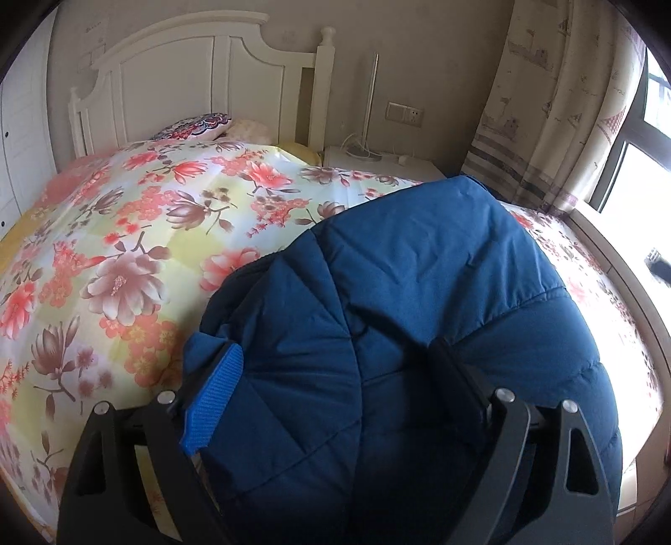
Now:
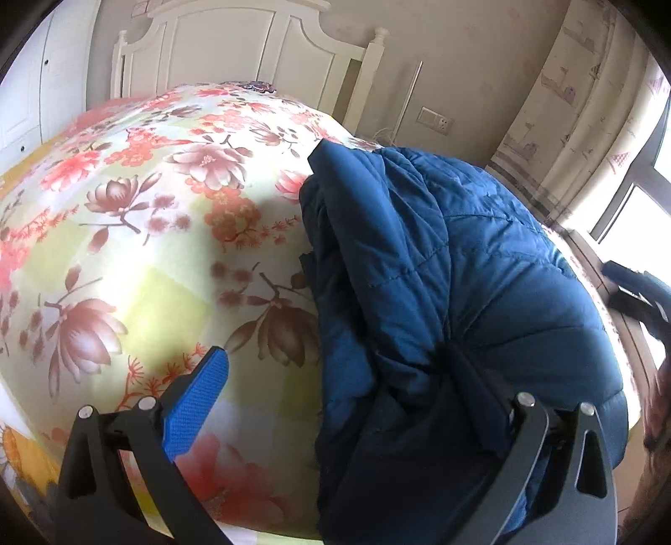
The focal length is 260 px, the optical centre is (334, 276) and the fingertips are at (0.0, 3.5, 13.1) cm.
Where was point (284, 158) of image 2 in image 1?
[209, 239]
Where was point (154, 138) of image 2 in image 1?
[74, 259]
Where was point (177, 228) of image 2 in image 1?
[102, 388]
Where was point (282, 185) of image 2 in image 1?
[207, 280]
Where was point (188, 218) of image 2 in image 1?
[109, 373]
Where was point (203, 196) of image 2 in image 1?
[118, 339]
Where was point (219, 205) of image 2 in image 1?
[137, 344]
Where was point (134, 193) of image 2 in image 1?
[62, 349]
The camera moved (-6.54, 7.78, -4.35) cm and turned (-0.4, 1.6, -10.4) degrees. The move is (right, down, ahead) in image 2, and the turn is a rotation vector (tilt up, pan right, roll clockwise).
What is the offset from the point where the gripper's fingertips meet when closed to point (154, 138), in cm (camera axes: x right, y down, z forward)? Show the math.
Same point in image 1: (74, 259)
Lens distortion: too large to triangulate
Estimated depth ≈ 19.0 cm
Right of the camera ≈ -18.4 cm
Down from the camera ≈ -14.1 cm
Offset = (right, down, depth) - fingertips = (-18.4, -14.1, 19.0) - (0.0, 3.5, 13.1) = (-18.4, -17.6, 5.9) cm
Would closing now pinch that exact spot? no
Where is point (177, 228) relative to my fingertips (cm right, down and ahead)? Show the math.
Same point in image 1: (102, 388)
Lens distortion: too large to triangulate
Estimated depth ≈ 15.0 cm
Right of the camera ≈ -10.6 cm
Down from the camera ≈ -3.2 cm
Offset = (right, down, depth) - fingertips = (-10.6, -3.2, 15.0) - (0.0, 3.5, 13.1) = (-10.6, -6.7, 1.9) cm
Would closing now pinch that exact spot? no
